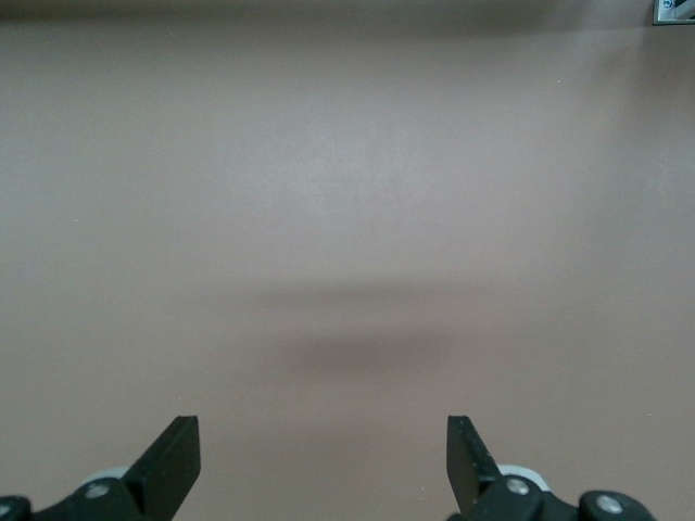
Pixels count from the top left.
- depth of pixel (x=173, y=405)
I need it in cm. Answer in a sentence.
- The distance between the lens and pixel (x=173, y=405) is 59.9 cm.
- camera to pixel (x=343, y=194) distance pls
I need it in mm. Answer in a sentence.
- Along the camera's viewing axis, pixel (x=343, y=194) is 564 mm out.
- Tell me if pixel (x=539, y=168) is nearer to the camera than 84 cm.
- yes
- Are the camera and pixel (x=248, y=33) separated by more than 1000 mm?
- no
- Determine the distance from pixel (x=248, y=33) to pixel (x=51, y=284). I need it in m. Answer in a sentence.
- Measured point to point, pixel (x=248, y=33) and pixel (x=51, y=284) are 0.436 m apart.
